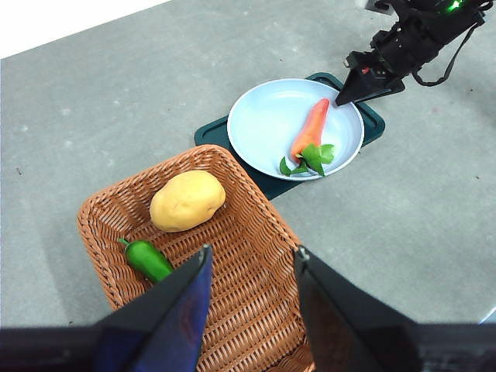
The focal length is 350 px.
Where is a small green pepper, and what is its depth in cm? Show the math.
Position in the image: (147, 259)
Edges: (133, 267), (153, 247)
Size in the image = sqrt((153 - 133)^2 + (267 - 247)^2) = 28 px
Physical size: about 3.2 cm
Distance = focal length * physical size / size in the image = 350 * 3.2 / 28 = 40.0 cm
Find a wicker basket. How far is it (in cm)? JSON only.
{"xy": [256, 255], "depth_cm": 43.3}
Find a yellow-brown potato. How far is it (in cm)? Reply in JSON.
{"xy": [187, 201], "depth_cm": 40.5}
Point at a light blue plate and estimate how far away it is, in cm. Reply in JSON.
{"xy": [263, 123], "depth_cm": 56.0}
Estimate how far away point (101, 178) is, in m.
0.511
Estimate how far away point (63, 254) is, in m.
0.447
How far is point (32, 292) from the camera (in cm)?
42.0
